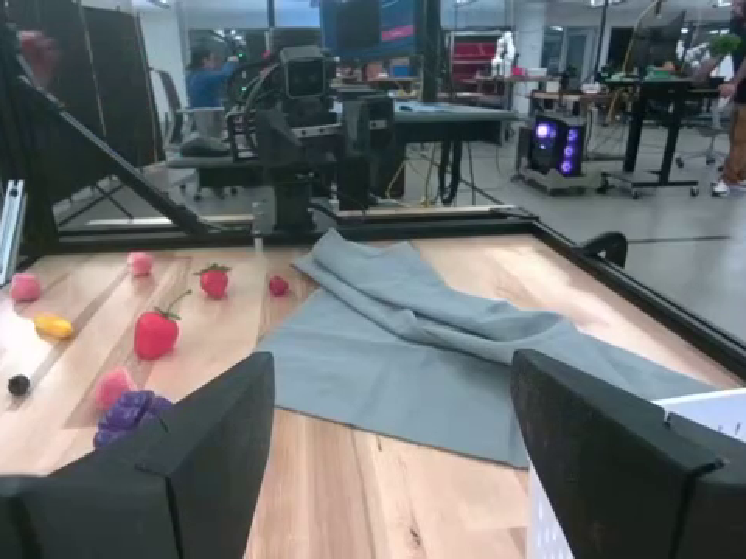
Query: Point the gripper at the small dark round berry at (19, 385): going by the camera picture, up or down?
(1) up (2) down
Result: 2
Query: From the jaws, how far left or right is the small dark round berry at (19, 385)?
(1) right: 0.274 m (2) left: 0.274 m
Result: 2
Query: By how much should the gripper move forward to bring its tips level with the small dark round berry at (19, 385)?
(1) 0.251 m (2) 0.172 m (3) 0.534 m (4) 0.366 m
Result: 1
